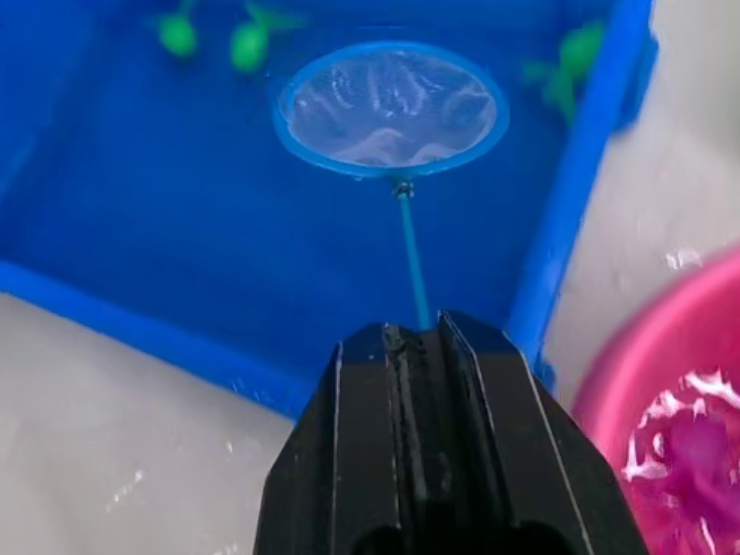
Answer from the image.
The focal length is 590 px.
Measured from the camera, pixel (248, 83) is 28.2 cm away.
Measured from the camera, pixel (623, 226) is 23.0 cm away.
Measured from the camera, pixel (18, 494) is 26.9 cm away.
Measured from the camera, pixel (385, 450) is 6.0 cm away.
